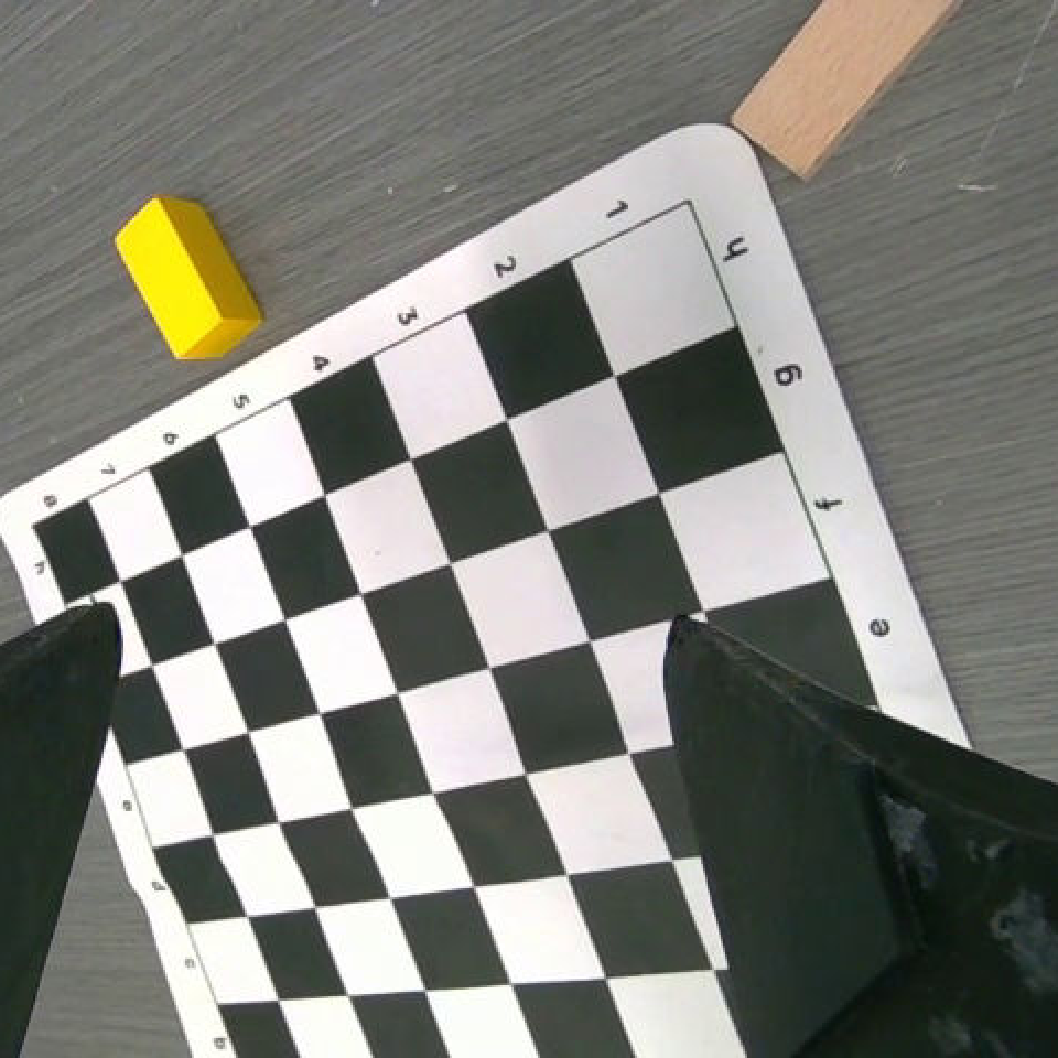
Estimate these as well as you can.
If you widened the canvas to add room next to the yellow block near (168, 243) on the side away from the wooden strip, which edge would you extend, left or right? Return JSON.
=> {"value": "left"}
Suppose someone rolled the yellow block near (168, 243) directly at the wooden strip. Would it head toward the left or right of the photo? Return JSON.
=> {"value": "right"}
